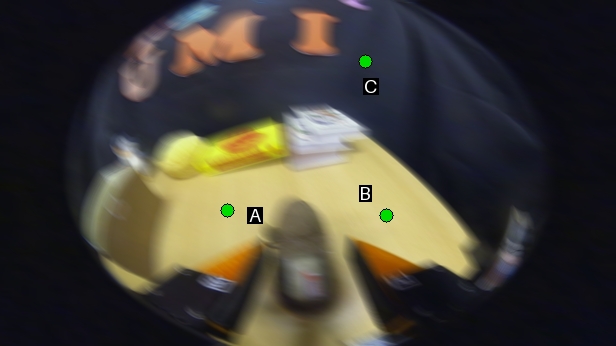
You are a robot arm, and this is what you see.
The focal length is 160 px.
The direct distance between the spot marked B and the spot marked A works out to 33.5 cm.
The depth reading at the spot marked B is 28.5 cm.
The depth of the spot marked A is 32.2 cm.
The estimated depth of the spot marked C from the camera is 55.0 cm.
